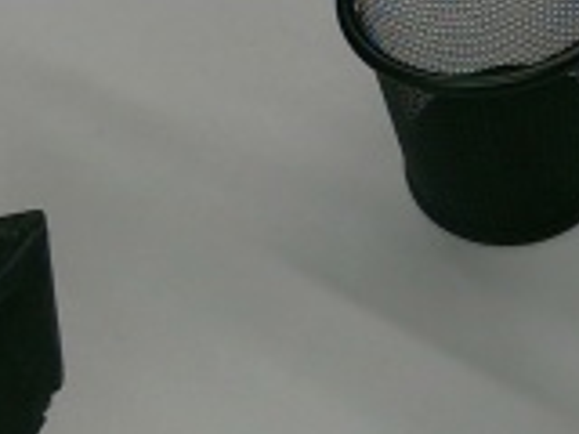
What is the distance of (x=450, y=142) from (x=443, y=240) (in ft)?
0.214

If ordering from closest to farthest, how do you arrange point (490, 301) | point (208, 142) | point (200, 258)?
point (490, 301) < point (200, 258) < point (208, 142)

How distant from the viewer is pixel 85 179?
1.226 ft

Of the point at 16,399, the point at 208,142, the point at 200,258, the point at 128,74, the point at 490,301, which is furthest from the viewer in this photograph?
the point at 128,74

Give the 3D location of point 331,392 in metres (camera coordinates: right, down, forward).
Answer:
(0.015, 0.062, 0.281)

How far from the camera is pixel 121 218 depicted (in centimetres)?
35.4

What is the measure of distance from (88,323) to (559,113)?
8.11 inches

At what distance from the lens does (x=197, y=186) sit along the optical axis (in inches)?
13.77

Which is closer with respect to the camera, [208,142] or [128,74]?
[208,142]

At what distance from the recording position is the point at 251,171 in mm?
344

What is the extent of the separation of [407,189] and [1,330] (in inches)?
9.86

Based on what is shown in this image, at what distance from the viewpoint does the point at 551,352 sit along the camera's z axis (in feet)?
0.858

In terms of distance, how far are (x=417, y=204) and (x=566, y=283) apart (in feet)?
0.216

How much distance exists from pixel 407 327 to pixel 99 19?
0.253m

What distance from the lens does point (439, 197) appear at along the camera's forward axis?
27.9 centimetres

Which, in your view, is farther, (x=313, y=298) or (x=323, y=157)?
(x=323, y=157)

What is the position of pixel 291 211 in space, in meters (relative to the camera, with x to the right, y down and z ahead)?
(0.001, -0.002, 0.327)

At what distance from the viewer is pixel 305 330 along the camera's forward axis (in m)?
0.296

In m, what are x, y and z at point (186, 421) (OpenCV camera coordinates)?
(-0.037, 0.074, 0.293)

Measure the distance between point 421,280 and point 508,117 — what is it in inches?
3.51

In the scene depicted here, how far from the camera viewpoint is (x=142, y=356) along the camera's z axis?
0.314m

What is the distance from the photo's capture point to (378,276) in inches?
11.73

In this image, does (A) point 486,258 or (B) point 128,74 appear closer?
(A) point 486,258
